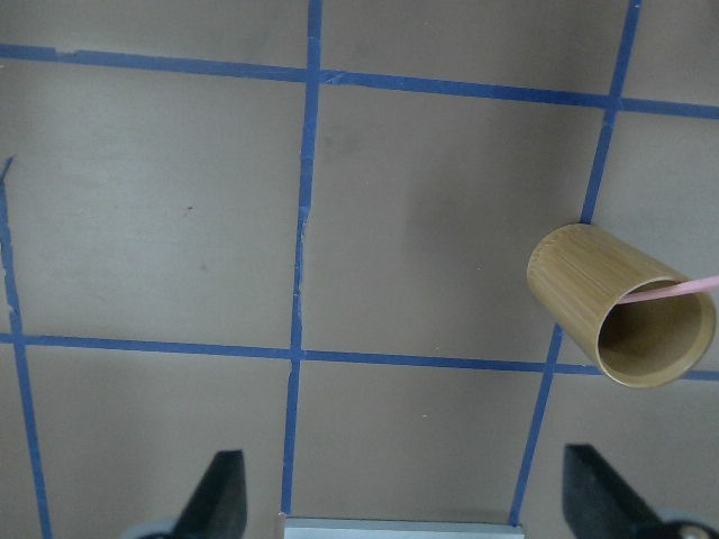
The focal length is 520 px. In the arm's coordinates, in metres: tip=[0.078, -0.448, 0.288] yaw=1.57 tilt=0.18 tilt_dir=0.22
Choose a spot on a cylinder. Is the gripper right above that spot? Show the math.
Cylinder: at (645, 343)
Going straight down, the gripper lands at: (363, 244)
Gap right in the picture ≈ 0.204 m
Gap up in the picture ≈ -0.062 m
Picture right, in the arm's axes = (cos(yaw), sin(yaw)) = (cos(1.57), sin(1.57)) = (0.001, 1.000)
Picture up, in the arm's axes = (-sin(yaw), cos(yaw)) = (-1.000, 0.001)
Move = gap right · picture right + gap up · picture up = 0.204 · (0.001, 1.000) + (-0.062) · (-1.000, 0.001) = (0.062, 0.204) m
Target = tip + move = (0.078, -0.448) + (0.062, 0.204) = (0.140, -0.244) m
Distance to move = √(0.062² + 0.204²) = 0.213 m
Lined up (within 0.02 m)? 0.213 ≥ 0.02, so no
